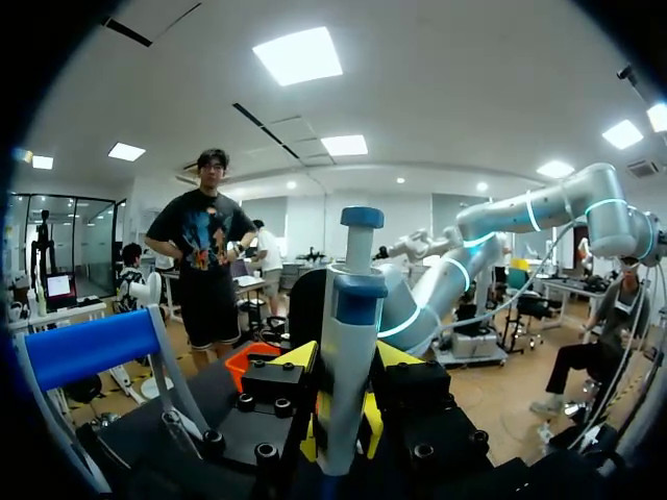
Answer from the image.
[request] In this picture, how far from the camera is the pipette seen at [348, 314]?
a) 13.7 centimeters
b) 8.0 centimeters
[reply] b
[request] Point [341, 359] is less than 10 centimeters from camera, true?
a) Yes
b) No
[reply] a
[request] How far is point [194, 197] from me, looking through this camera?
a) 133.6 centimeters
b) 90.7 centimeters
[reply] b
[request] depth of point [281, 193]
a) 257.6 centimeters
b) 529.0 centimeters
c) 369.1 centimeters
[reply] b
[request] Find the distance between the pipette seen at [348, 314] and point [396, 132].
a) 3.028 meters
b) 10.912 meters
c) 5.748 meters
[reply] a
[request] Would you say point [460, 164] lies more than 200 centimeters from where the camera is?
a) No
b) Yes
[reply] b
